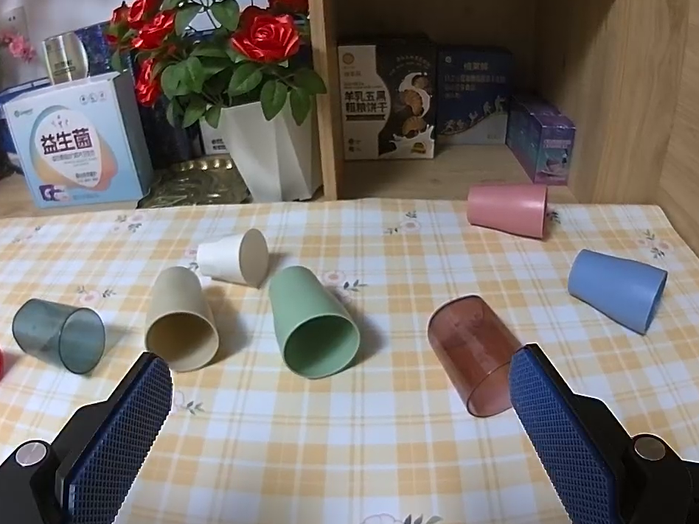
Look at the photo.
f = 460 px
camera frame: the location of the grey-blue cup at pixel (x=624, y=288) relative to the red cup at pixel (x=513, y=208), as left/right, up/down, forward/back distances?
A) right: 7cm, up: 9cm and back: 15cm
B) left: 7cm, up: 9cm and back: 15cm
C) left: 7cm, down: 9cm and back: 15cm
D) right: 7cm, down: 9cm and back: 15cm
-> D)
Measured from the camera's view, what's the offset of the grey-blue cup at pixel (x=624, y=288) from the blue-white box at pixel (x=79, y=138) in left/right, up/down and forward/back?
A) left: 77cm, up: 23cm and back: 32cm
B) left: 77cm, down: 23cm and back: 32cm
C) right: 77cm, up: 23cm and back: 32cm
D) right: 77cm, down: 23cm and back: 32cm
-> D)
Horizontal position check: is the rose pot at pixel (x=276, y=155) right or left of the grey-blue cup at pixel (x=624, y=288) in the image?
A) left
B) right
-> A)
